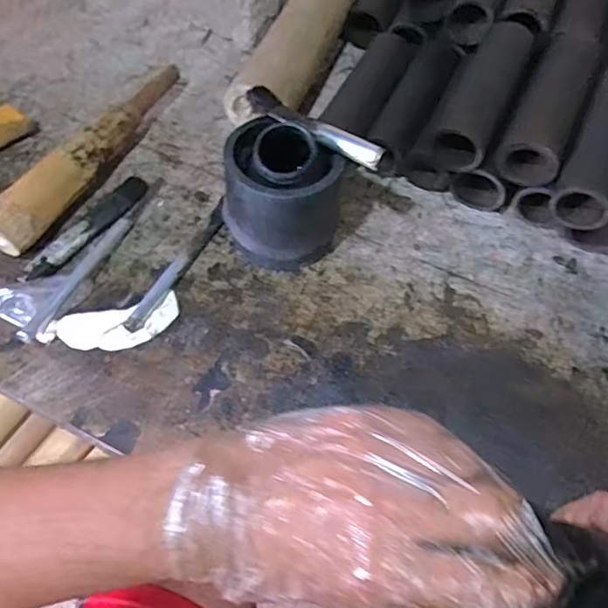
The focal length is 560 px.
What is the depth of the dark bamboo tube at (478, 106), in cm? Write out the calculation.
Edges: (515, 22), (446, 169)
Real size ≈ 16.2 cm
Size in pixels = √((515 - 446)² + (169 - 22)²) = 162 px
Distance from the camera = focal length × real size / size in pixels = 560 × 16.2 / 162 = 56.0 cm
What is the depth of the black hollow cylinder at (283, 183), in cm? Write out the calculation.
Edges: (283, 124), (283, 270)
Real size ≈ 13.1 cm
Size in pixels = 270 - 124 = 146 px
Distance from the camera = focal length × real size / size in pixels = 560 × 13.1 / 146 = 50.2 cm
